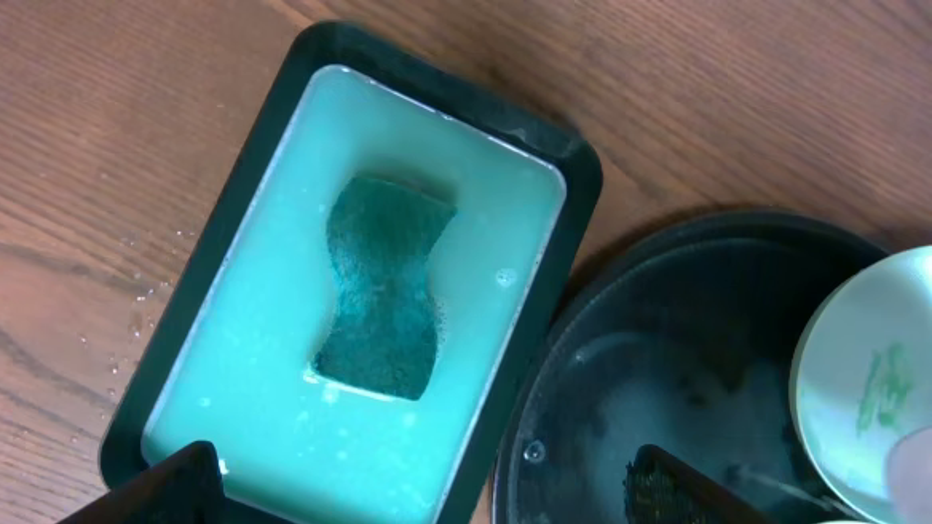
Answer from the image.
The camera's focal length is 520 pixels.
Approach-axis distance from fingertips to the black tray near column 664, row 369, please. A rough figure will do. -> about 0.21 metres
How far forward is the dark green sponge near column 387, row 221, measured from the fingertips along where the gripper points? A rough figure will do. -> about 0.20 metres
Gripper needs to go left or right to reach the dark green sponge? -> left
